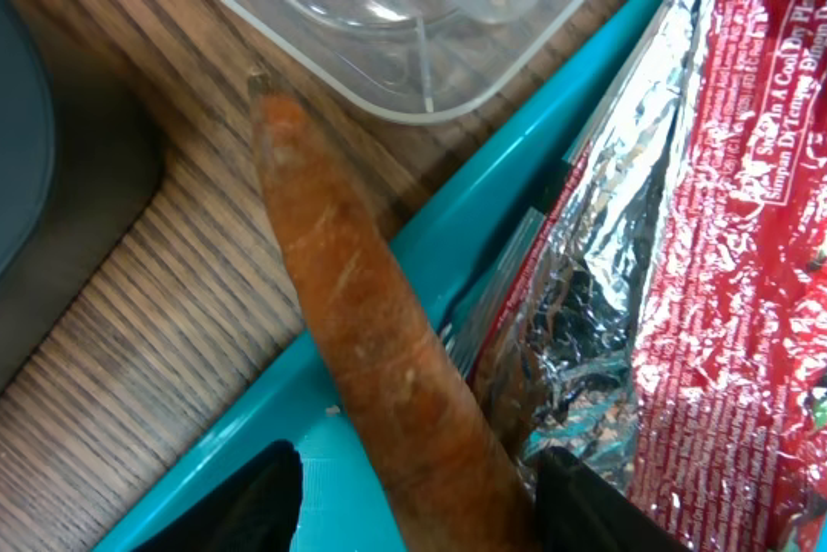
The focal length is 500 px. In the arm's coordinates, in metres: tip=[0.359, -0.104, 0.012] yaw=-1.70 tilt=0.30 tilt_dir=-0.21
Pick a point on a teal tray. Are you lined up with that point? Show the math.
Teal tray: at (446, 246)
Going straight down, the gripper lands at: (418, 453)
Offset right in the picture ~ 0.005 m
Offset up in the picture ~ 0.039 m
Picture right, in the arm's axes = (cos(yaw), sin(yaw)) = (cos(-1.70), sin(-1.70)) = (-0.129, -0.992)
Picture up, in the arm's axes = (-sin(yaw), cos(yaw)) = (0.992, -0.129)
Move = offset right * picture right + offset up * picture up = 0.005 * (-0.129, -0.992) + 0.039 * (0.992, -0.129) = (0.038, -0.010) m
New position = tip + move = (0.359, -0.104) + (0.038, -0.010) = (0.397, -0.114) m
Distance to move = sqrt(0.038**2 + (-0.010)**2) = 0.039 m
Lined up (within 0.02 m)? 0.039 >= 0.02, so no
